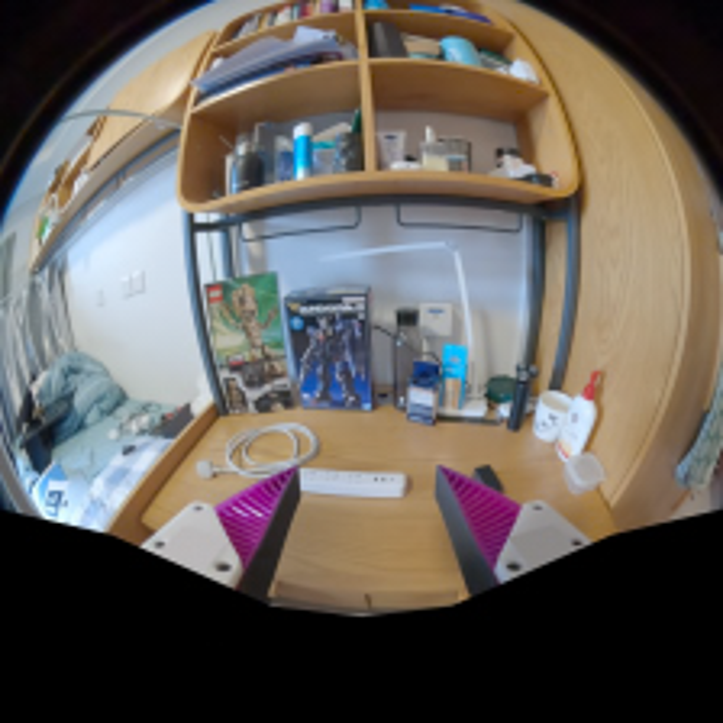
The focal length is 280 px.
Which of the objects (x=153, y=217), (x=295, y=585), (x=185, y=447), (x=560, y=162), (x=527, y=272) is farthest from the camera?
(x=153, y=217)

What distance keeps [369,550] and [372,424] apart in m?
0.336

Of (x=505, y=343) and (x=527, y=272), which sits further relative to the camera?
(x=505, y=343)

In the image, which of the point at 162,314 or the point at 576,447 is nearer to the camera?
the point at 576,447

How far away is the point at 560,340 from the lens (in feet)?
1.753

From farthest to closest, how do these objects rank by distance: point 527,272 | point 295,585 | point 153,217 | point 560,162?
point 153,217 → point 527,272 → point 560,162 → point 295,585

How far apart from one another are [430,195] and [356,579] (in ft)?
2.323

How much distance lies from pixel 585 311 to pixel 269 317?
0.733m

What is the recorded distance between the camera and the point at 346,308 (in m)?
0.601

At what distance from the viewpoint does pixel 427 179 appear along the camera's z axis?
1.307 ft

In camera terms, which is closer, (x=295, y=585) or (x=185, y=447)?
(x=295, y=585)

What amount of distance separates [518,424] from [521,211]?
0.491m

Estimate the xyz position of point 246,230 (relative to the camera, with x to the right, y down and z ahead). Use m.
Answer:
(-0.344, -0.387, 0.728)

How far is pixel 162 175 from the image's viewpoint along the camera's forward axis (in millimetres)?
670

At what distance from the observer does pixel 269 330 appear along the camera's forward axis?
26.36 inches

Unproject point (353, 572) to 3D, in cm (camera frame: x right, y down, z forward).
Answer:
(-1.3, 30.5, 31.9)

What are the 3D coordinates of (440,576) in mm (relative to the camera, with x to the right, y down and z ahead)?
(111, 305, 298)

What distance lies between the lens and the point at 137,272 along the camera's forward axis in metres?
0.834

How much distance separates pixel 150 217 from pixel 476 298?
3.950 feet

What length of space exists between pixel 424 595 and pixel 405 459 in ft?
0.970

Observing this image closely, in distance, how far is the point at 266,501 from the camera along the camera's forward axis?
0.106 m

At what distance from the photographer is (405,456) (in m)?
0.551

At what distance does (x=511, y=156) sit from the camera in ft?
1.411
